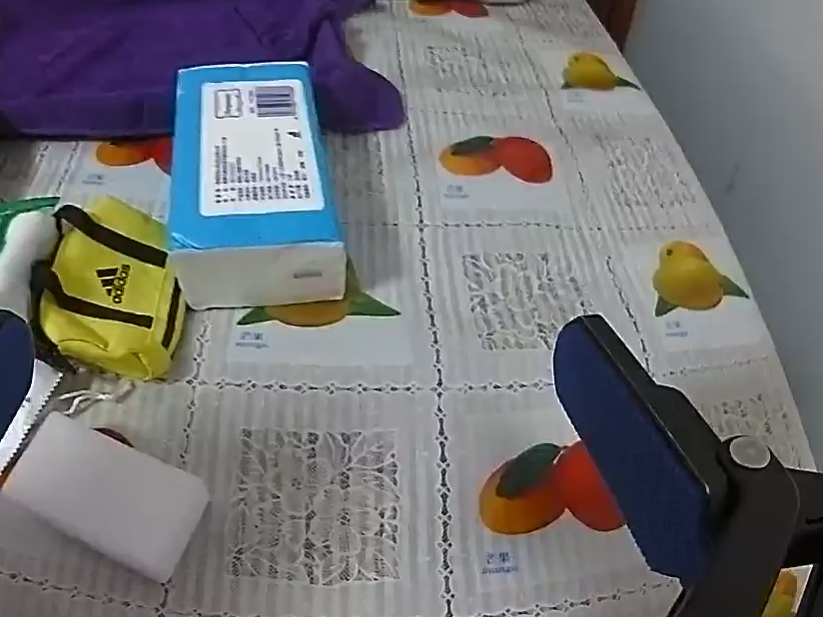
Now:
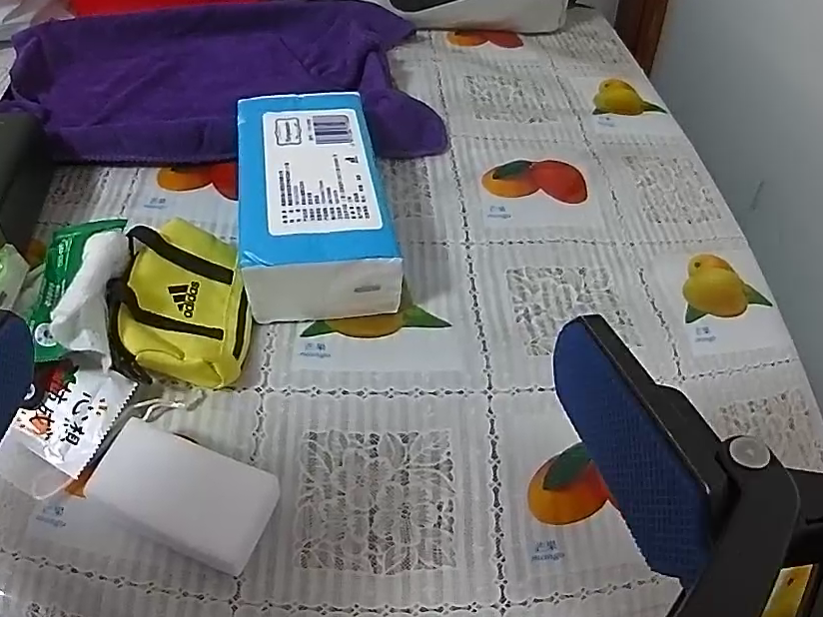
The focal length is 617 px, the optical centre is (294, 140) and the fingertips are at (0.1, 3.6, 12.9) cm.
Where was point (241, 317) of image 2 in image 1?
[173, 303]
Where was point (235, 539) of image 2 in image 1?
[162, 544]
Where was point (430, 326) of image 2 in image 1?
[379, 315]
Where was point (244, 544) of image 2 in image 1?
[171, 549]
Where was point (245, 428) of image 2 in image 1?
[175, 423]
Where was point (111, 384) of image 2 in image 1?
[36, 374]
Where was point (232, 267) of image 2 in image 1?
[164, 249]
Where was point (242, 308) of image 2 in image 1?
[175, 293]
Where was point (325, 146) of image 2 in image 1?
[266, 119]
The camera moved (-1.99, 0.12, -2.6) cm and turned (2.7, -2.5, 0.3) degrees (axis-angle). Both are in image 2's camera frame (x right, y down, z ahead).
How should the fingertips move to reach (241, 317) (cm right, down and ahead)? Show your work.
Same point in image 1: (173, 303)
Lens distortion: small
With the camera's turn undone = (173, 303) rotated by (-2.7, 2.5, -0.3) degrees = (200, 334)
Shift in x = 200 − 241 = -41 px
Pixels from centre = 200 − 294 = -94 px
Depth = (focal length × move right − pixels from centre × move ahead) / shift = (617 × (-1.99) − (-94) × (-2.6)) / (-41) = (-1227.83 − 244.4) / (-41) = -1472.23 / (-41) = 35.9 cm
Right of the camera ≈ -3.2 cm
Down from the camera ≈ 10.7 cm
From the fingertips = (right, down, depth) − fingertips = (-3.2, 10.7, 35.9) − (0.1, 3.6, 12.9) = (-3.3, 7.1, 23.0) cm
Between the fingers? no
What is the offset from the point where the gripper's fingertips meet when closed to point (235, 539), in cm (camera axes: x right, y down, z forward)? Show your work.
Same point in image 1: (162, 544)
Lens distortion: too large to triangulate
Depth by eye ≈ 23.7 cm
Right of the camera ≈ -2.7 cm
Down from the camera ≈ 18.2 cm
From the fingertips = (right, down, depth) − fingertips = (-2.7, 18.2, 23.7) − (0.1, 3.6, 12.9) = (-2.8, 14.6, 10.8) cm
Between the fingers? no
